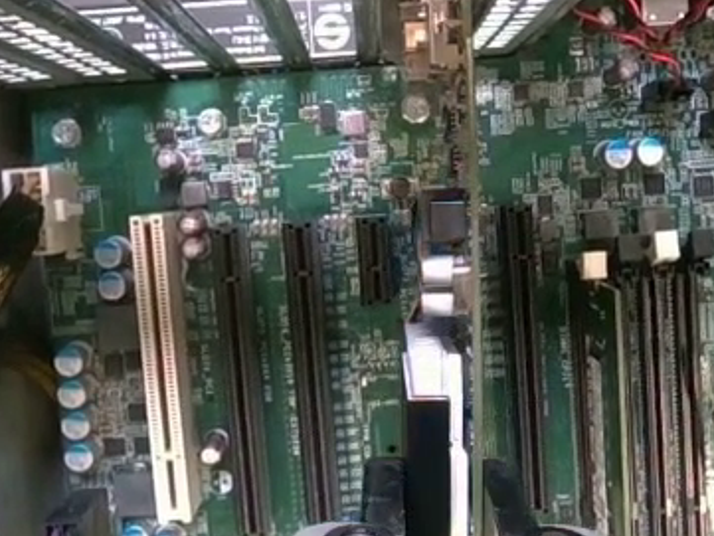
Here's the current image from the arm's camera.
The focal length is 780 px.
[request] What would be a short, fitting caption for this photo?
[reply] Looking down inside a computer case
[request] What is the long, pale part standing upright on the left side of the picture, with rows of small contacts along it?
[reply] It is an expansion card slot.
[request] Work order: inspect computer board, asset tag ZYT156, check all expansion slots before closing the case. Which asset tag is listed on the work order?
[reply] ZYT156
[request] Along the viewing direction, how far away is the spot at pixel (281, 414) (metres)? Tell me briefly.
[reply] I'd say 0.228 m.
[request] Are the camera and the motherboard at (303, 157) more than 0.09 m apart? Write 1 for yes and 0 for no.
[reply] 1
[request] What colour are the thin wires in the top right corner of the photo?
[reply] The thin wires there are red.
